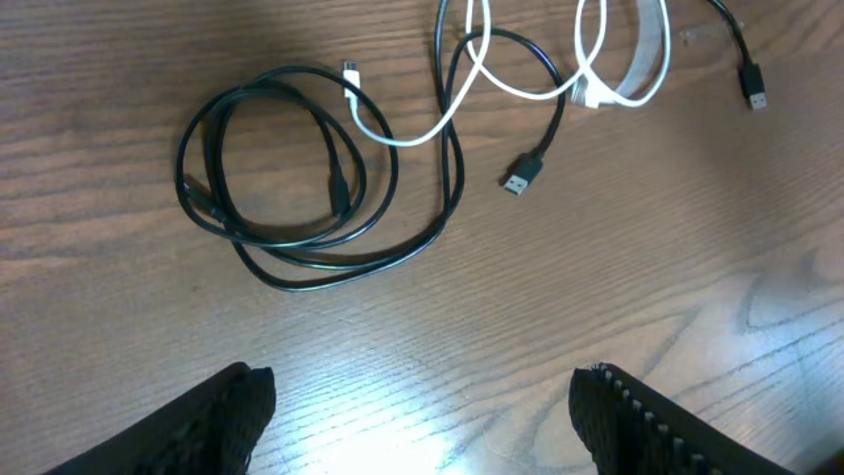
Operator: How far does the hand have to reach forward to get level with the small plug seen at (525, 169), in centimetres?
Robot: About 22.7 centimetres along the axis.
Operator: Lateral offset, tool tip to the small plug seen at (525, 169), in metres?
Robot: About 0.072 metres right.
